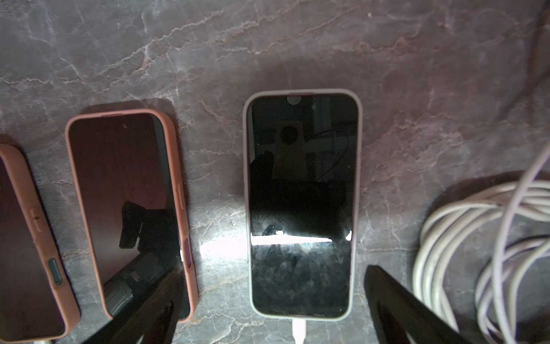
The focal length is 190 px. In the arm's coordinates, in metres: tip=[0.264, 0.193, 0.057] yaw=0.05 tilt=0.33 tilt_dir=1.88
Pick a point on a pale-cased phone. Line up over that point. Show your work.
Pale-cased phone: pixel (301, 193)
Where the gripper would land: (277, 238)
Offset right in the image ≈ 0.016 m
Offset up in the image ≈ 0.030 m
Image right, in the arm's axes = (cos(yaw), sin(yaw)) = (cos(0.05), sin(0.05)) = (0.999, 0.050)
Image up, in the arm's axes = (-sin(yaw), cos(yaw)) = (-0.050, 0.999)
Move = offset right × image right + offset up × image up = 0.016 × (0.999, 0.050) + 0.030 × (-0.050, 0.999) = (0.014, 0.031) m
New position = tip + move = (0.264, 0.193) + (0.014, 0.031) = (0.278, 0.224) m
Distance to move = √(0.014² + 0.031²) = 0.034 m
Lined up before the move (within 0.02 m)? 0.034 ≥ 0.02, so no
